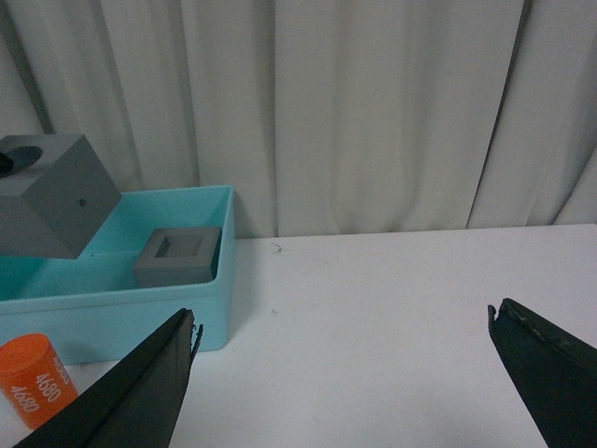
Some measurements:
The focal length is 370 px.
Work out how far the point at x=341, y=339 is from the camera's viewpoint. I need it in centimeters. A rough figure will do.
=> Around 44 cm.
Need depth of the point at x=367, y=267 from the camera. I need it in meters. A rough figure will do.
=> Around 0.55 m.
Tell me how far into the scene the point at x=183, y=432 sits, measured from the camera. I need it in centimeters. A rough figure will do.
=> Around 34 cm.
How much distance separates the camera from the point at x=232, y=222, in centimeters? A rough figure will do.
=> Around 55 cm.
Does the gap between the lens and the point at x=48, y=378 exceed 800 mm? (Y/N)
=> N.
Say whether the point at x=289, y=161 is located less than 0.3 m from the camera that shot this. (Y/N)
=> N.
